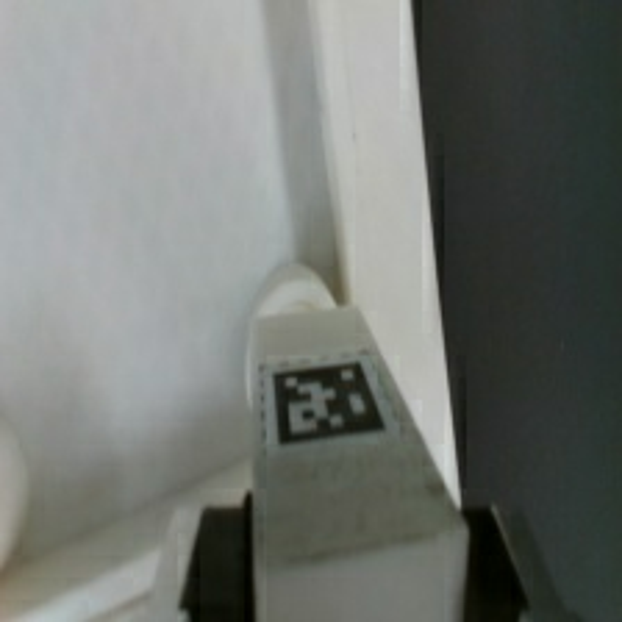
| further back: the spot at (123,179) or the spot at (542,442) | spot at (542,442) |
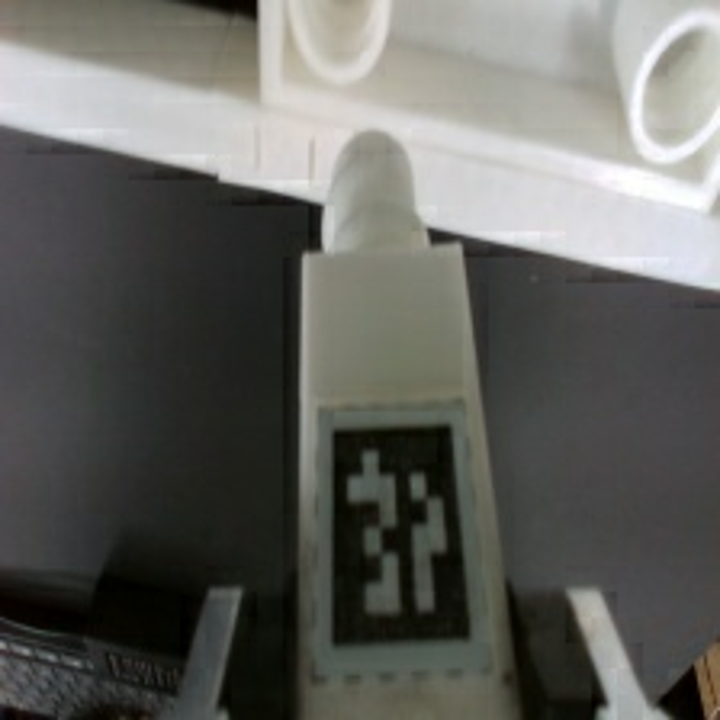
| further back: the spot at (8,676) or the socket @ (332,33) | spot at (8,676) |
